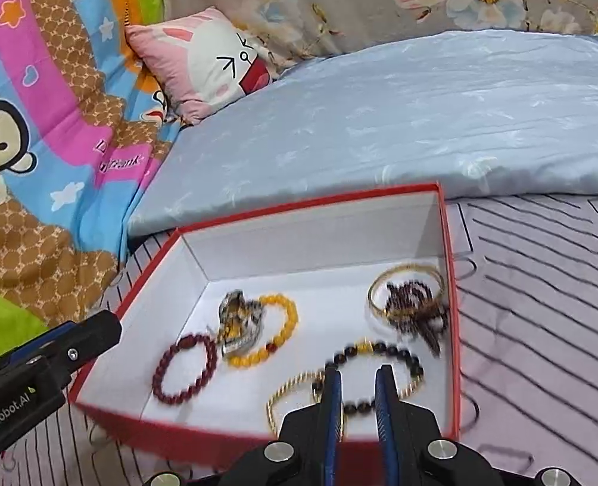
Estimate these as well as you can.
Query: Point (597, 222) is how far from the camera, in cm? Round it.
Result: 24 cm
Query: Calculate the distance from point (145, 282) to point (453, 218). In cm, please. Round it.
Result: 27 cm
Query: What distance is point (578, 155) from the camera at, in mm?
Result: 271 mm
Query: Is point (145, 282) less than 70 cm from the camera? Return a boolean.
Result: True
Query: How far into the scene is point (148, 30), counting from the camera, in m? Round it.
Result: 0.80 m
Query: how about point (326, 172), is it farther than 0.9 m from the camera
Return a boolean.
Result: False
